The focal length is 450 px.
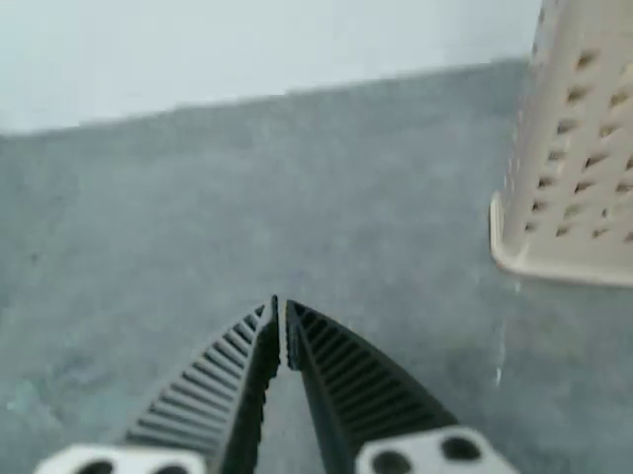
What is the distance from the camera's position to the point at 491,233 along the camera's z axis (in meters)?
0.284

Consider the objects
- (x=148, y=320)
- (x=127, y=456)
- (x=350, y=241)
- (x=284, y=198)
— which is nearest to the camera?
(x=127, y=456)

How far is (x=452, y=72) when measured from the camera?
1.445 feet

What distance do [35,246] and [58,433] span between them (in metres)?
0.156

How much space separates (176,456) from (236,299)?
198mm

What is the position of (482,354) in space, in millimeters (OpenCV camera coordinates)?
(84, 59, 226)

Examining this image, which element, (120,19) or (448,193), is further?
(120,19)

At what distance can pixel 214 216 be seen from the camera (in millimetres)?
324

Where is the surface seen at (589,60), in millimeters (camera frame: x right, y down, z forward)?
(104, -67, 169)

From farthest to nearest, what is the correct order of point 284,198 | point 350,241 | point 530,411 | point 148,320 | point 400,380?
point 284,198, point 350,241, point 148,320, point 530,411, point 400,380

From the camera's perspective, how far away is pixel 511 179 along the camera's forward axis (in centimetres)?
24.3

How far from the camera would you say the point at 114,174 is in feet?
1.242

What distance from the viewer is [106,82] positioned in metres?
0.425

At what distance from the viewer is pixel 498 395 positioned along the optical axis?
210 millimetres

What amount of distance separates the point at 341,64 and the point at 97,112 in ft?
0.804

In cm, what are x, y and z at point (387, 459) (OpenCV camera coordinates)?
(1.2, 3.6, 7.3)

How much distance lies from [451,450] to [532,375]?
16.6 centimetres

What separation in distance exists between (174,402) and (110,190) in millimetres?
315

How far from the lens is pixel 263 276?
27.9 cm

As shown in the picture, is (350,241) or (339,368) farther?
(350,241)

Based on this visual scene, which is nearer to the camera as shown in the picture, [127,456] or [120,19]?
[127,456]

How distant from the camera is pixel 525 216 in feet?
0.763

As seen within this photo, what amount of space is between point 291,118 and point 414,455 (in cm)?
37.1
